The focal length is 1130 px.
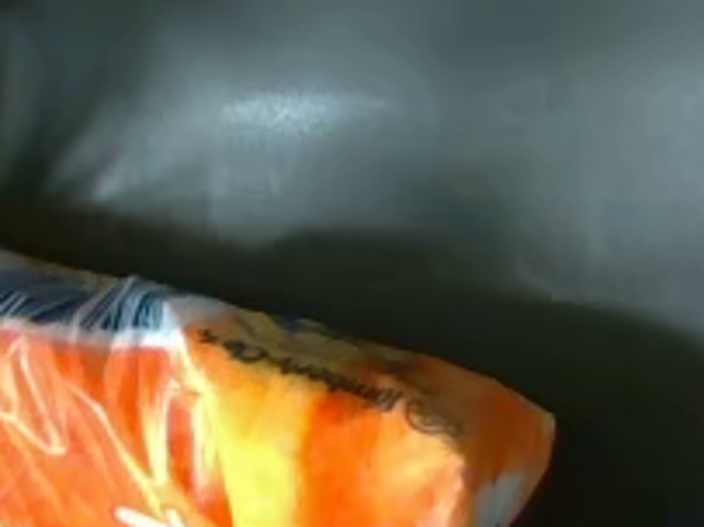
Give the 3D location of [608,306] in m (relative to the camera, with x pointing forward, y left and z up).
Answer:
(0.102, -0.023, -0.004)

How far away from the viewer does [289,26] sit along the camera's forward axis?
112 millimetres

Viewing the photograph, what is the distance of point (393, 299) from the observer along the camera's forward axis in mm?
111

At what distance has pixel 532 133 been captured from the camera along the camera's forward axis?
0.338 ft

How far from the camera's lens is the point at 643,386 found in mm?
102

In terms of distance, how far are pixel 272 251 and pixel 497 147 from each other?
0.087 feet

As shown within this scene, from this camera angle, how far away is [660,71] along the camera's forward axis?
97mm

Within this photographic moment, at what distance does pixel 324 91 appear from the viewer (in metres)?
0.11

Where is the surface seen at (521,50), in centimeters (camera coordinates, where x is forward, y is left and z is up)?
(10.2, -1.5, 1.9)

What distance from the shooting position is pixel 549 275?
0.10 metres

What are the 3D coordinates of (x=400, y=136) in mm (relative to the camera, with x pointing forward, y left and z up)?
(109, -5, 12)

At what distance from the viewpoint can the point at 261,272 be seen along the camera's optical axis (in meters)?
0.12

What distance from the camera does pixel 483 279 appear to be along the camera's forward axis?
0.11 metres
